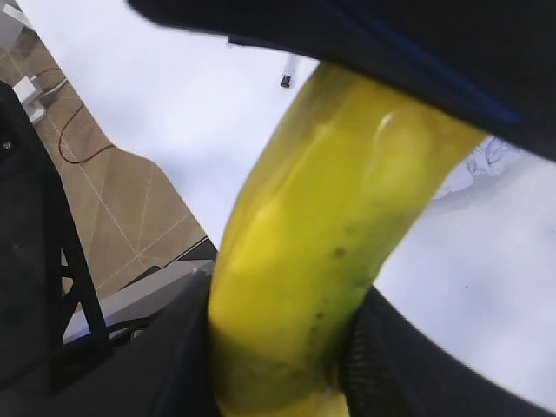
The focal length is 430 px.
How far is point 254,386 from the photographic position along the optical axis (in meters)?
0.09

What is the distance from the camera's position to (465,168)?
0.29 m

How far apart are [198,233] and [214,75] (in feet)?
2.95

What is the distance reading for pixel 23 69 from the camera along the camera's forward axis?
149.4cm

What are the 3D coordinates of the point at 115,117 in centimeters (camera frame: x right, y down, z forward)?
(-15.8, -7.1, 41.0)

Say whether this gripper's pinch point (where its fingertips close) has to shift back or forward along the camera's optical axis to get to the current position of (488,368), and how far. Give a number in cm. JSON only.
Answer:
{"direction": "forward", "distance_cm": 18.6}

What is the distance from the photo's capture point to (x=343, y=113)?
7.3 cm

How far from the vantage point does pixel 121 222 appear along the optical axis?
1306mm

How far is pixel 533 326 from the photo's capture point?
30.5cm

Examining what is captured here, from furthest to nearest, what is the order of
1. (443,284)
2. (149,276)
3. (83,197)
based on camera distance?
(83,197)
(149,276)
(443,284)

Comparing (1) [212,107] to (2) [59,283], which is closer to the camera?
(1) [212,107]

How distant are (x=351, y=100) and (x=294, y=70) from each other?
0.32 meters

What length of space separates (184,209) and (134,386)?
1227 mm

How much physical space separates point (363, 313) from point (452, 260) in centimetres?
25.9

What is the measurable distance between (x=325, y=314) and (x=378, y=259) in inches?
0.61

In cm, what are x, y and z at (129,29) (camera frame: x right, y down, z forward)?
(-14.8, -16.0, 42.2)

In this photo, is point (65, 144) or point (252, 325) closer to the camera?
point (252, 325)

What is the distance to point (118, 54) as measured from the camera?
42.0cm

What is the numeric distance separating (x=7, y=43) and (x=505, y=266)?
1746 millimetres

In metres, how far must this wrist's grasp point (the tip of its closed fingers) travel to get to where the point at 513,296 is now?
0.26

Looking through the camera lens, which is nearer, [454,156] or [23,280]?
[454,156]

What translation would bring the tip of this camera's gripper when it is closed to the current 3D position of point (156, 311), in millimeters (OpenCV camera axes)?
(-215, 184, 632)

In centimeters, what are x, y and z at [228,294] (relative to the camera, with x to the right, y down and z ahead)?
(-1.1, 2.1, 8.7)

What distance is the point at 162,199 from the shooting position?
1.28 metres

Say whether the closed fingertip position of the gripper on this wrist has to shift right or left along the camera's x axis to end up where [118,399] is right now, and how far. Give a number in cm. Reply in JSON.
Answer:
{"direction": "left", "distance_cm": 2.3}

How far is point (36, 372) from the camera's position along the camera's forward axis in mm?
427

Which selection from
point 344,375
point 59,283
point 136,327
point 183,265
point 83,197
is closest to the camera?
point 344,375
